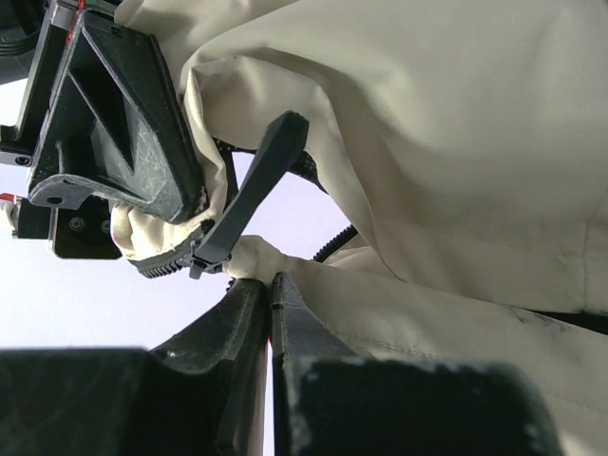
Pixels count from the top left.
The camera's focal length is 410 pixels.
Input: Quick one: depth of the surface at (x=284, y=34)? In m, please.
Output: 0.131 meters
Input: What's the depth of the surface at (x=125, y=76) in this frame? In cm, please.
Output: 12.8 centimeters
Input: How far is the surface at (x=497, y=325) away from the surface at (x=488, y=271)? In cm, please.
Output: 2.3 centimeters
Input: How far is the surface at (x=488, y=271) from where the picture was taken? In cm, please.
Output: 17.3 centimeters
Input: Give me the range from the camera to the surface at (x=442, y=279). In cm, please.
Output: 17.4 centimeters
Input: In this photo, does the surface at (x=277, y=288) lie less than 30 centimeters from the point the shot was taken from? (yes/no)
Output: Yes
